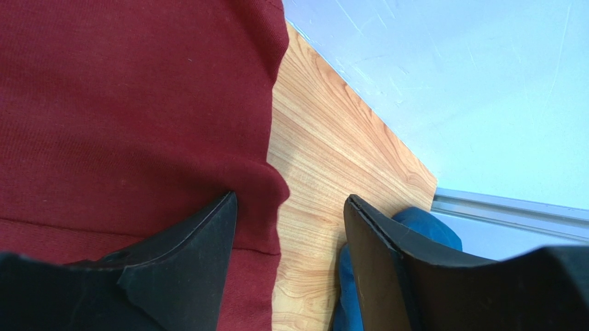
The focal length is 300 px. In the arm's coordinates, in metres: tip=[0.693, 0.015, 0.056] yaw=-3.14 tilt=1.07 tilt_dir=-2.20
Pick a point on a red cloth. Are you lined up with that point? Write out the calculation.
Red cloth: at (138, 77)
Spot straight below the gripper: (269, 194)
Gap right in the image ≈ -0.061 m
Gap up in the image ≈ 0.055 m
Image right, in the arm's axes = (cos(yaw), sin(yaw)) = (cos(-3.14), sin(-3.14)) = (-1.000, -0.002)
Image up, in the arm's axes = (-sin(yaw), cos(yaw)) = (0.002, -1.000)
Move = gap right × image right + gap up × image up = -0.061 × (-1.000, -0.002) + 0.055 × (0.002, -1.000) = (0.061, -0.055) m
Goal = tip + move = (0.693, 0.015) + (0.061, -0.055) = (0.754, -0.040) m
Distance to move = √(0.061² + (-0.055)²) = 0.082 m
Lined up (within 0.02 m)? 0.082 ≥ 0.02, so no
